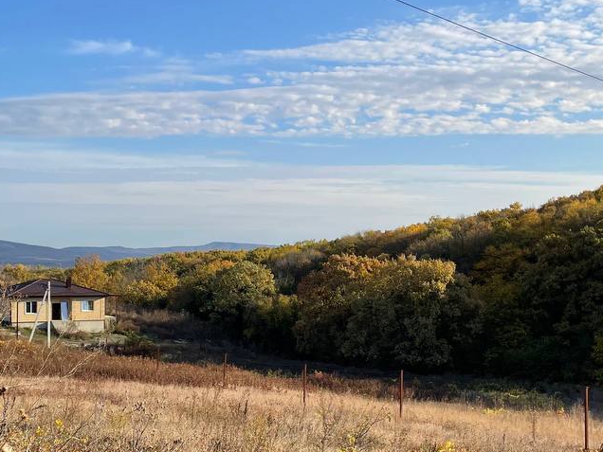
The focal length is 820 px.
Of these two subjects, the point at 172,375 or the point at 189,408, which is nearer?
the point at 189,408

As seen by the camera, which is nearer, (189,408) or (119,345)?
(189,408)

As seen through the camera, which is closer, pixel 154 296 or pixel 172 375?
pixel 172 375

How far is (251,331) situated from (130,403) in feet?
111

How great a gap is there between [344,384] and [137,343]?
1665 cm

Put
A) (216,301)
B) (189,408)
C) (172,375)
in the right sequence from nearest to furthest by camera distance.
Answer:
(189,408)
(172,375)
(216,301)

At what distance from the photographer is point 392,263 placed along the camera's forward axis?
42.5 metres

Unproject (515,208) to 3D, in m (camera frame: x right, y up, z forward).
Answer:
(13.35, 0.95, 52.94)

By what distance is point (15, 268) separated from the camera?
184 feet

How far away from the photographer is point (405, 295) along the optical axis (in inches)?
1557

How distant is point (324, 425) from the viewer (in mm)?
11357

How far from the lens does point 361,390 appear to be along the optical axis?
24.6 m

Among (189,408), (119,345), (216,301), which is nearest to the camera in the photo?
(189,408)

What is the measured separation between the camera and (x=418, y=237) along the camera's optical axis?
180ft

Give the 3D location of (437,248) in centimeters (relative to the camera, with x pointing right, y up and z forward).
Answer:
(791, -142, 4879)

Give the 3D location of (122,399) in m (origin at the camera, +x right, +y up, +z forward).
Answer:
(-3.34, -3.24, 14.98)

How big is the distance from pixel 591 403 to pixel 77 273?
160 feet

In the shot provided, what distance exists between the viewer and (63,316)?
4537 cm

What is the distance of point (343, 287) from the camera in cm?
4317

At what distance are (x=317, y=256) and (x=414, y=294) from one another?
1868 centimetres

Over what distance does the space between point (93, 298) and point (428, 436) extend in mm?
35764

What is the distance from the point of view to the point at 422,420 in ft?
56.2

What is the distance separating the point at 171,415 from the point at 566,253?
3010cm
